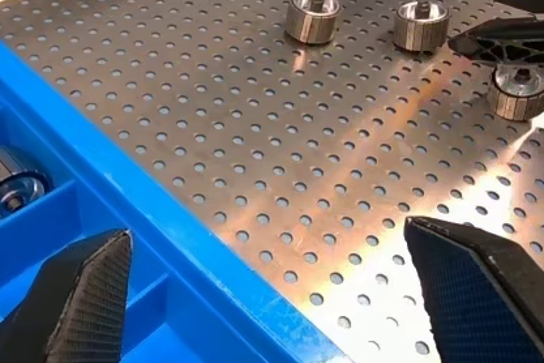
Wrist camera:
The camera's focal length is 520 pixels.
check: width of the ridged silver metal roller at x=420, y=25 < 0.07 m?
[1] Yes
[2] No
[1] Yes
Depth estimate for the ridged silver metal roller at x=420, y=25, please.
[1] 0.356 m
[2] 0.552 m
[1] 0.356 m
